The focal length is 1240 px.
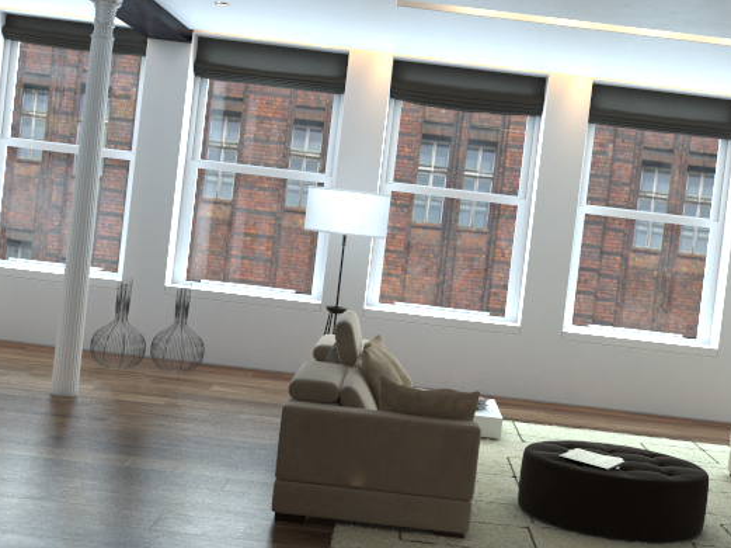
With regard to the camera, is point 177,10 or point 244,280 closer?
point 177,10

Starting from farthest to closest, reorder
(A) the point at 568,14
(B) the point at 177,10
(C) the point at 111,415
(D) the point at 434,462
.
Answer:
1. (B) the point at 177,10
2. (C) the point at 111,415
3. (A) the point at 568,14
4. (D) the point at 434,462

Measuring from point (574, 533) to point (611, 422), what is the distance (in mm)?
4233

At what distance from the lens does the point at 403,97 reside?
11.6 m

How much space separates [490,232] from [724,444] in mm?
2966

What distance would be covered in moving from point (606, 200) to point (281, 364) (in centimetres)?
342

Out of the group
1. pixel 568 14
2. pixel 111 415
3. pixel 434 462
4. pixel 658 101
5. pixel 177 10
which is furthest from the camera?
pixel 658 101

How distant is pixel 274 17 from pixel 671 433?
476 centimetres

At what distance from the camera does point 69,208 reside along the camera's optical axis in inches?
466

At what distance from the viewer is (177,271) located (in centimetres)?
1182

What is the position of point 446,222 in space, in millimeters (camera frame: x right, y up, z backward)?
(771, 485, -11715)

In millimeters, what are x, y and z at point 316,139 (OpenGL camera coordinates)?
(-460, 1265, -11751)

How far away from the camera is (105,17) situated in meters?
9.02

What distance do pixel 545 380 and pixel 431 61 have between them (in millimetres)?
3109

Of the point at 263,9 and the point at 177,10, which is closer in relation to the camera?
the point at 263,9

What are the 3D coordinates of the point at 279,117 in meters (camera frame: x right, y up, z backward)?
(-0.80, 1.48, -11.76)

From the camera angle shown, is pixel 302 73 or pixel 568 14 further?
pixel 302 73

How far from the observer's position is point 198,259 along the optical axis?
11818 mm

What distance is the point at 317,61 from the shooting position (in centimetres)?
1163

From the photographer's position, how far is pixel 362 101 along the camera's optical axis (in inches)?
447

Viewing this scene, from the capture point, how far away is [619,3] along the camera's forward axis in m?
7.36

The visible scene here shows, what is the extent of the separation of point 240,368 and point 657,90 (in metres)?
4.65

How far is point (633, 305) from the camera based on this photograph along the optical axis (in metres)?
11.7
